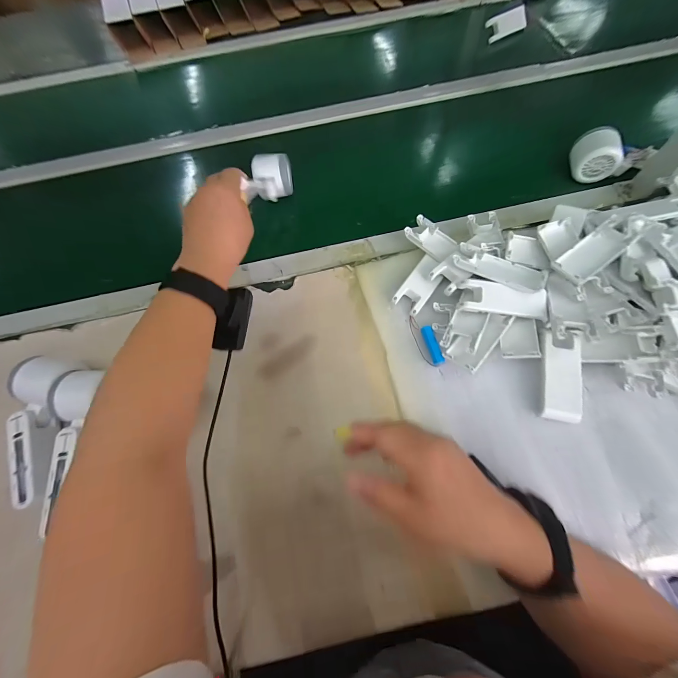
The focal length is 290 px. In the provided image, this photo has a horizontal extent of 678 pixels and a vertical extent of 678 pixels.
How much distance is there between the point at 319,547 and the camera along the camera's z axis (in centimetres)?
30.0

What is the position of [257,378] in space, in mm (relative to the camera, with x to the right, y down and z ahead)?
(-103, 50, 374)

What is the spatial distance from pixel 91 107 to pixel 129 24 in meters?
0.763

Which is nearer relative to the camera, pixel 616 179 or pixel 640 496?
pixel 640 496

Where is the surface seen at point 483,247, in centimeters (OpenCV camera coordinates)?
(18.6, -11.8, 37.9)

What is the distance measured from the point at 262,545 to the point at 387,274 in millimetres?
347

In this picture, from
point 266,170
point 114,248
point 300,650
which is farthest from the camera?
point 114,248

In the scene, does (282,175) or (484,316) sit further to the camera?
(282,175)

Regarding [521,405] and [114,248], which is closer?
[521,405]

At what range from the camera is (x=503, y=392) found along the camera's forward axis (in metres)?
0.338

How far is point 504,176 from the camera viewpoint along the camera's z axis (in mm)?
1074

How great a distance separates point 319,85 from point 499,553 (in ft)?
5.655

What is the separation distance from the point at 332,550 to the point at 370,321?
0.846ft

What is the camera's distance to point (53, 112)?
110.6 cm

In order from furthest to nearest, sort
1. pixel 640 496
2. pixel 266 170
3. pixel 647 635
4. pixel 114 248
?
pixel 114 248 > pixel 266 170 > pixel 640 496 > pixel 647 635

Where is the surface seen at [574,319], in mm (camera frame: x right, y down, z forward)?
(265, -22, 332)

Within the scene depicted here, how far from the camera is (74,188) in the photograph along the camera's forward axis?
3.266ft

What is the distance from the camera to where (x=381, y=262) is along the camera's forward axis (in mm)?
418

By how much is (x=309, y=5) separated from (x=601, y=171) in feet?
2.559

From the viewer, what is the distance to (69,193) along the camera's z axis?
39.35 inches

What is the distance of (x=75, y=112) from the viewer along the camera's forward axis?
1156mm

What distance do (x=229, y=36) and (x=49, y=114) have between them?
916mm

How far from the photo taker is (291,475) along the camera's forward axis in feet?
1.065
